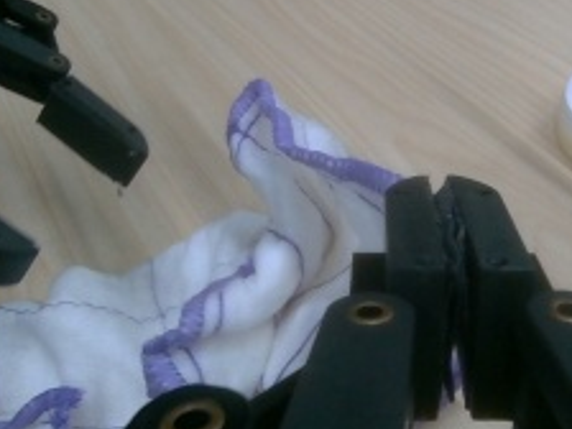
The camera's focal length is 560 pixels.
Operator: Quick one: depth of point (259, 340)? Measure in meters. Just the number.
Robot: 0.220
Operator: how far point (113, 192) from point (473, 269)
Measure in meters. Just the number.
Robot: 0.240
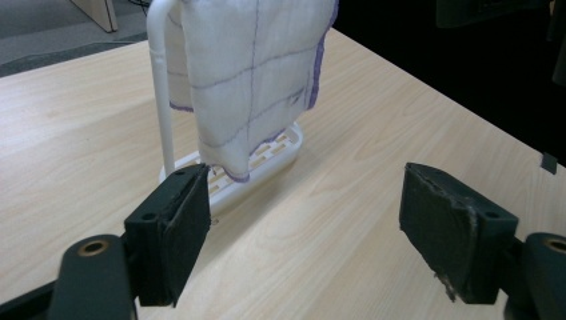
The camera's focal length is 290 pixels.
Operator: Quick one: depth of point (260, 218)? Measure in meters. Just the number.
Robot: 0.283
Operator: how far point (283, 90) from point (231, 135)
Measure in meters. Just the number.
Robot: 0.062
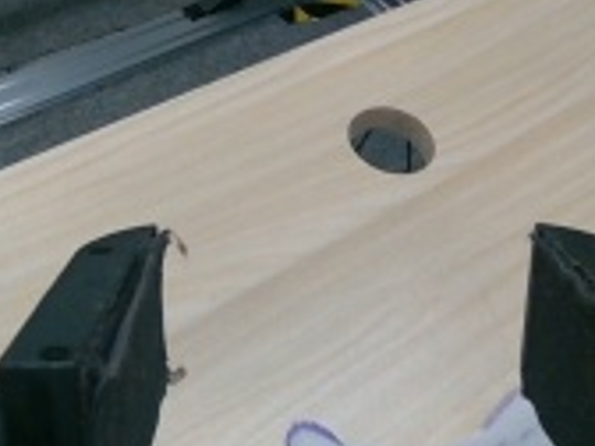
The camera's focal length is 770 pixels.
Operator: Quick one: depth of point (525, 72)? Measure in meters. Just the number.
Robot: 0.481
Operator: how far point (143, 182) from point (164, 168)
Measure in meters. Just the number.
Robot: 0.014
